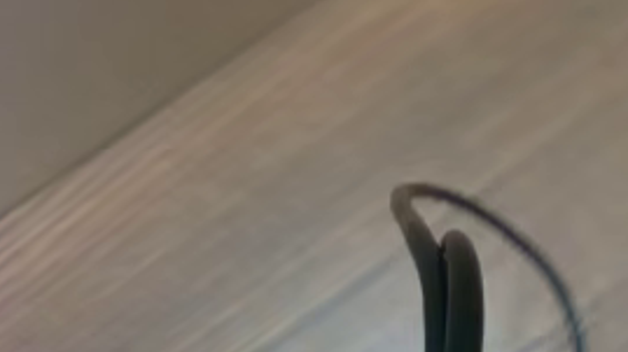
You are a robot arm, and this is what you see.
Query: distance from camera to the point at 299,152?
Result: 45.4 centimeters
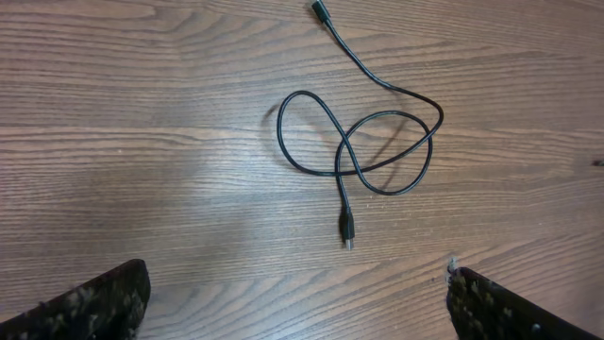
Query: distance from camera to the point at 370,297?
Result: 36.5 centimeters
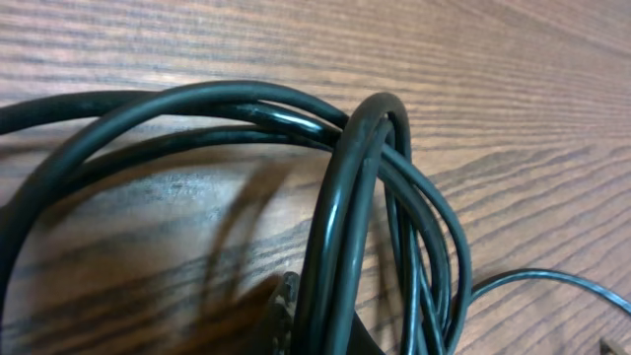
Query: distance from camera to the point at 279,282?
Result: 9.5 centimeters
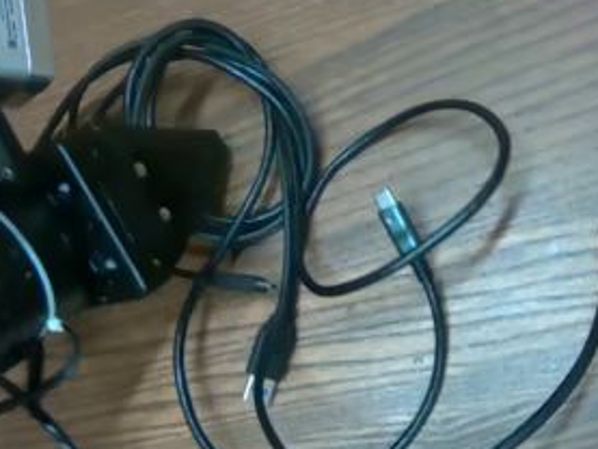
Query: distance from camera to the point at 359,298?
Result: 32.0 centimeters
